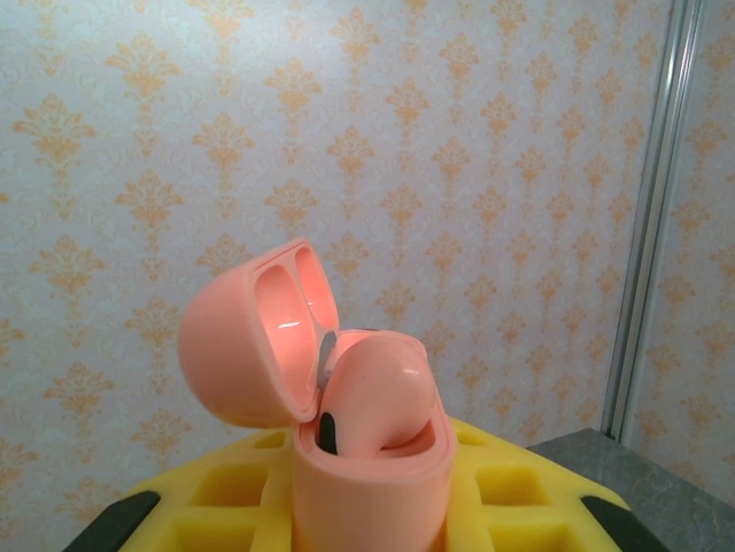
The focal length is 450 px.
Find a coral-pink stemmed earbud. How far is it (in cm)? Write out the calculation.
Location: (379, 397)
Edges: (326, 385), (431, 411)
Apparent size = √((431 - 326)² + (411 - 385)²) = 108 px
True size ≈ 1.6 cm
Depth = focal length × true size / apparent size = 450 × 1.6 / 108 = 6.7 cm
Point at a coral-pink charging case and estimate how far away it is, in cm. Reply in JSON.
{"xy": [256, 324], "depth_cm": 5.6}
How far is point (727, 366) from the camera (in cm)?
69.3
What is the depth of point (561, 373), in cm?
77.5
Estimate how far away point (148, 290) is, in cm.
45.2
